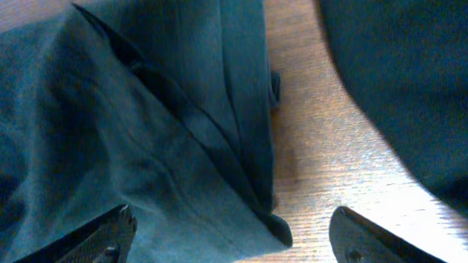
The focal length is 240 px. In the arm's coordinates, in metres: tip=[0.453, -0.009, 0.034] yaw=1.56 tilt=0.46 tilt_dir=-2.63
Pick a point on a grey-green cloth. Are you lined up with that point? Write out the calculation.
Grey-green cloth: pixel (140, 88)
Going straight down, the gripper lands at: (243, 198)
Gap right in the image ≈ -0.061 m
Gap up in the image ≈ 0.056 m
Image right, in the arm's axes = (cos(yaw), sin(yaw)) = (cos(1.56), sin(1.56)) = (0.011, 1.000)
Image up, in the arm's axes = (-sin(yaw), cos(yaw)) = (-1.000, 0.011)
Move = gap right × image right + gap up × image up = -0.061 × (0.011, 1.000) + 0.056 × (-1.000, 0.011) = (-0.057, -0.060) m
Target = tip + move = (0.453, -0.009) + (-0.057, -0.060) = (0.396, -0.069) m
Distance to move = √((-0.057)² + (-0.060)²) = 0.083 m
Lined up (within 0.02 m)? 0.083 ≥ 0.02, so no
